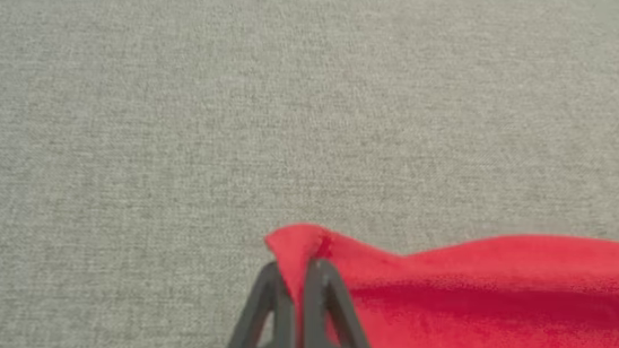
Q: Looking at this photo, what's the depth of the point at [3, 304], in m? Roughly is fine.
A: Roughly 0.14 metres.
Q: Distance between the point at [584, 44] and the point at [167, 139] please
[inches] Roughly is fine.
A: 8 inches or so.
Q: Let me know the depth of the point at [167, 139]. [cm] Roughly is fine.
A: Looks like 19 centimetres.
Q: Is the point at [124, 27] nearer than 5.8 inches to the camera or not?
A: no
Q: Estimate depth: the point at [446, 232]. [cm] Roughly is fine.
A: Its depth is about 17 centimetres.
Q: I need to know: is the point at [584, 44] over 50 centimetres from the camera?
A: no
